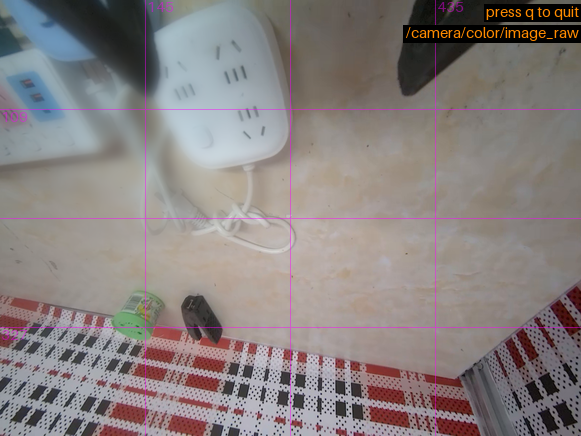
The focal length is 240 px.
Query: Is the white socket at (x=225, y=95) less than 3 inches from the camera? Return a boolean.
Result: False
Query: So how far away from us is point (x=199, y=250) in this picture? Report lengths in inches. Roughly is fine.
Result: 13 inches
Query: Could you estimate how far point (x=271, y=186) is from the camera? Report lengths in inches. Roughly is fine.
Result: 10 inches
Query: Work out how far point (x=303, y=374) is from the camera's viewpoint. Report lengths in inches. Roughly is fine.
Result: 20 inches
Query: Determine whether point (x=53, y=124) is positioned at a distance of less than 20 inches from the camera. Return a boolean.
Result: True
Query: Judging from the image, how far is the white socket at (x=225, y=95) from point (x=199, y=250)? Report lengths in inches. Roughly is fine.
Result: 9 inches
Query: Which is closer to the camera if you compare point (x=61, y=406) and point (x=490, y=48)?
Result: Point (x=490, y=48)
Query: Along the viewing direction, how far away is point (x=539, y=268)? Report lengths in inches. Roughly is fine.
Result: 11 inches
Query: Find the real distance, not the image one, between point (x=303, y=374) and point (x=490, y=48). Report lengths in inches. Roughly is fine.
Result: 21 inches
